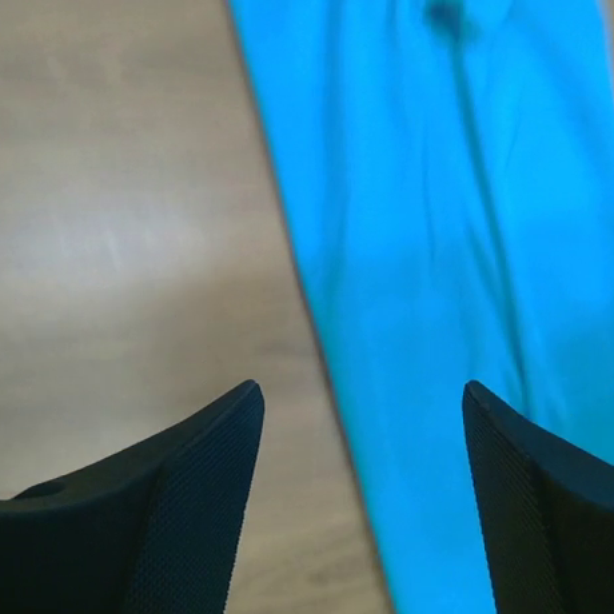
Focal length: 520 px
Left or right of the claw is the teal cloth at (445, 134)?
Right.
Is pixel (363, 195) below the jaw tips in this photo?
No.
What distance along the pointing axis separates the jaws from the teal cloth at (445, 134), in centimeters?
19.4 centimeters.
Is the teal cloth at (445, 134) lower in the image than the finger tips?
No.
